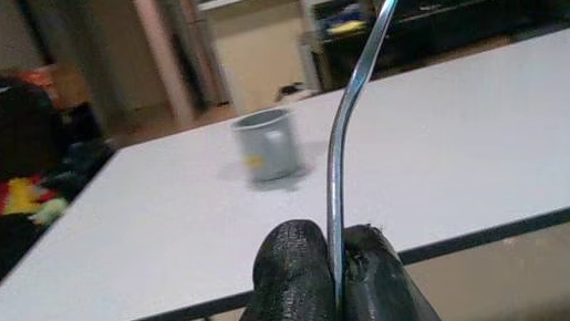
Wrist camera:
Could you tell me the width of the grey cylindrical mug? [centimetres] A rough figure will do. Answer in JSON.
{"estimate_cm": 7}
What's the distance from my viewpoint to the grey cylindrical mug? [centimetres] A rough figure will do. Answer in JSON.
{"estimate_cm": 55}
